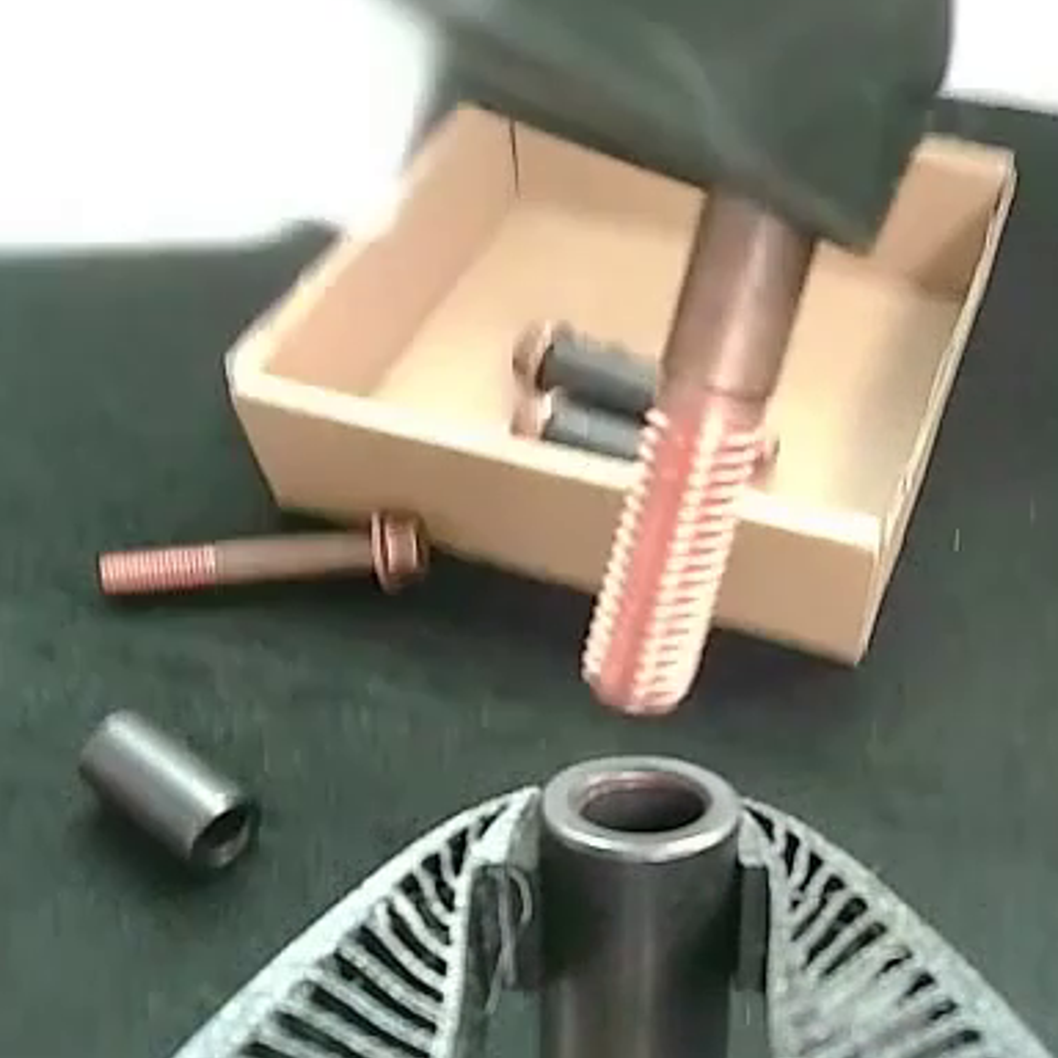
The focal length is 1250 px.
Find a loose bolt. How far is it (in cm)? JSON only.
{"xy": [249, 563], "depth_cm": 30.1}
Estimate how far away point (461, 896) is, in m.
0.110
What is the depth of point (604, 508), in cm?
28.1
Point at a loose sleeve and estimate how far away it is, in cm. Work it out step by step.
Position in the image: (166, 794)
Opposite edges: (94, 730), (242, 850)
Span in the image = √((242 - 94)² + (850 - 730)²) = 191 px
Physical span ≈ 3.9 cm
Depth = focal length × physical span / span in the image = 1250 × 3.9 / 191 = 25.5 cm
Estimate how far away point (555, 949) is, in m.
0.120
